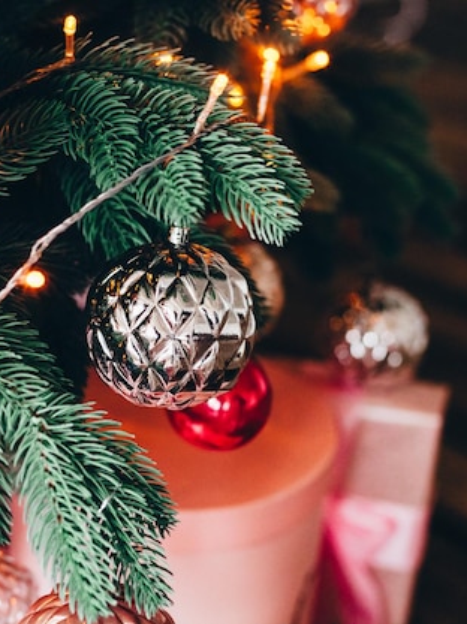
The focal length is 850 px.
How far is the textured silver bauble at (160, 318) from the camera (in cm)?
43.1
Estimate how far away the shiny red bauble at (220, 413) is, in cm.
55.7
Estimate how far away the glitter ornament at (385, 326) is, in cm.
79.3
